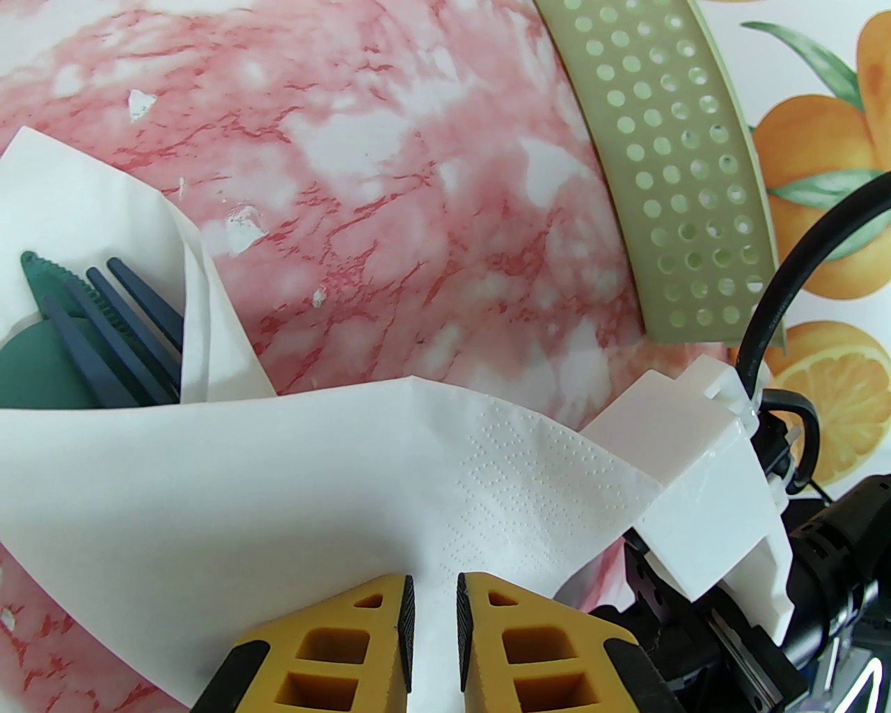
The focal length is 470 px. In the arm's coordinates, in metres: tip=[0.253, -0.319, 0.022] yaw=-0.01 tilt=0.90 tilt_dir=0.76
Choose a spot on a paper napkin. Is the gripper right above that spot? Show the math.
Paper napkin: at (278, 487)
Going straight down, the gripper lands at: (356, 555)
Offset right in the image ~ -0.031 m
Offset up in the image ~ 0.023 m
Image right, in the arm's axes = (cos(yaw), sin(yaw)) = (cos(-0.01), sin(-0.01)) = (1.000, -0.010)
Image up, in the arm's axes = (-sin(yaw), cos(yaw)) = (0.010, 1.000)
Move = offset right * image right + offset up * image up = -0.031 * (1.000, -0.010) + 0.023 * (0.010, 1.000) = (-0.031, 0.023) m
New position = tip + move = (0.253, -0.319) + (-0.031, 0.023) = (0.222, -0.296) m
Length of the move = sqrt((-0.031)**2 + 0.023**2) = 0.039 m
Lined up (within 0.02 m)? 0.039 >= 0.02, so no
